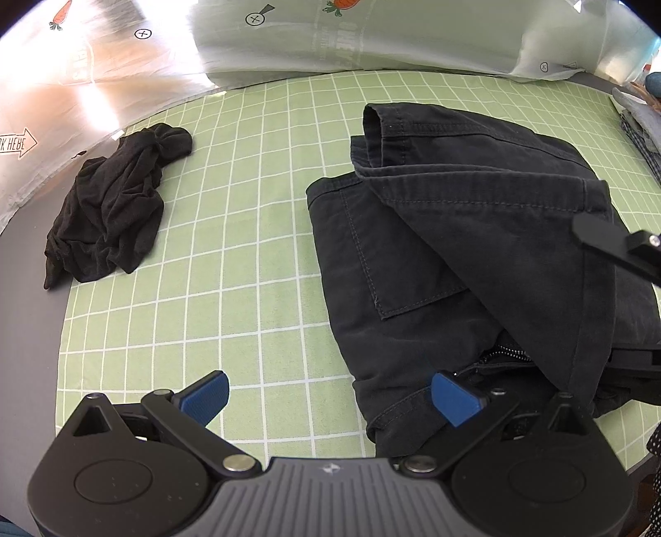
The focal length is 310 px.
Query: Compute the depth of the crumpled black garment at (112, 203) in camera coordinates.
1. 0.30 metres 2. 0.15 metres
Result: 1.
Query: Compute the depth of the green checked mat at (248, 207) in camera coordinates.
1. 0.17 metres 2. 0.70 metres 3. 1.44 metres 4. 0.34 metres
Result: 4.
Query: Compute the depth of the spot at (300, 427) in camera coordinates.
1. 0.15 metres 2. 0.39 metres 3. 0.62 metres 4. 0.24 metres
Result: 4.
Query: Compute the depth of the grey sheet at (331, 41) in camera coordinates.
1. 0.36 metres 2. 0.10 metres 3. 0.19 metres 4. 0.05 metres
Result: 1.
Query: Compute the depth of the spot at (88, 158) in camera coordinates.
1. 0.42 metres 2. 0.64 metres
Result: 1.
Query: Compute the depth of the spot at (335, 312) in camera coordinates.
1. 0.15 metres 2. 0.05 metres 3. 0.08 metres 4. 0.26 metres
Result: 4.
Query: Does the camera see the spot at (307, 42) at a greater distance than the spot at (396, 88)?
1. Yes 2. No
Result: 2.
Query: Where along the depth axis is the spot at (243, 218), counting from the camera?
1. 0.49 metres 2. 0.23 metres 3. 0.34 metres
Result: 3.
